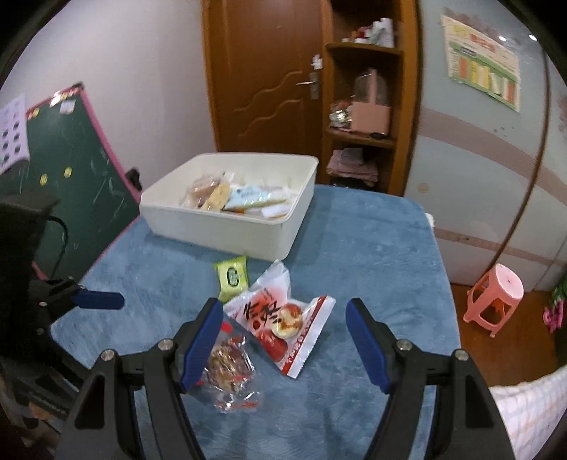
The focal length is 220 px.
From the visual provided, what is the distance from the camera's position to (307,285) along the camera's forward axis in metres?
0.293

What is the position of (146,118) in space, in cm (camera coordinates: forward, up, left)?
(86.6, 69.7, 76.2)

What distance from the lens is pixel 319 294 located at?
280mm

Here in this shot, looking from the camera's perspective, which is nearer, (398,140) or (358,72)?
(398,140)

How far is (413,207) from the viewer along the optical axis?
436 millimetres

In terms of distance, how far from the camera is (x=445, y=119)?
1.784 feet

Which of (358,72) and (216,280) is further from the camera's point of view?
(358,72)

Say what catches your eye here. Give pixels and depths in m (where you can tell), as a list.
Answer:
- green packet (232, 277): 0.290 m
- light blue packet (248, 198): 0.348 m
- clear bag (226, 368)

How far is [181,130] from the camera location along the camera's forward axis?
3.812 ft

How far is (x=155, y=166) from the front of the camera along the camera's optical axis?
3.437ft

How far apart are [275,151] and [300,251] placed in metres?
1.364

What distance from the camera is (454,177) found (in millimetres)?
673

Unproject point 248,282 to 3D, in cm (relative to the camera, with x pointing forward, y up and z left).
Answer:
(29.4, -5.4, 5.0)

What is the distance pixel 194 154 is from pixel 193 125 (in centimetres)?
22.3

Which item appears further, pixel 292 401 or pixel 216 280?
pixel 216 280

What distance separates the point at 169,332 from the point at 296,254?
0.220m

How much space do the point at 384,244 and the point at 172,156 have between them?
1325 mm

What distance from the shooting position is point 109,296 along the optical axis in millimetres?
154
